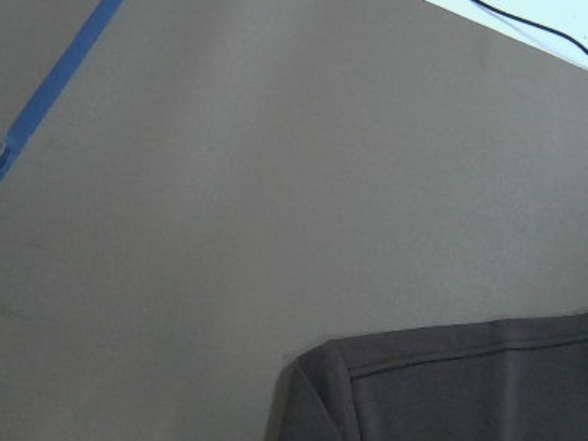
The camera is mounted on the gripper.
From the lens, the point at <279, 313> is about 0.296 m away.
The distance from the camera to the point at <330, 52> minus the distance to the point at <86, 160> comes out to 0.069 m.
The nearer to the camera, of the point at <339, 244> and the point at <375, 49>, is the point at <339, 244>.
From the viewpoint of this photo, the point at <163, 86> is 0.339 m away.
The depth of the point at <383, 42> is 0.393 m.
The Euclidean distance from the point at <279, 313> to the point at <339, 244> measures 0.047 m.
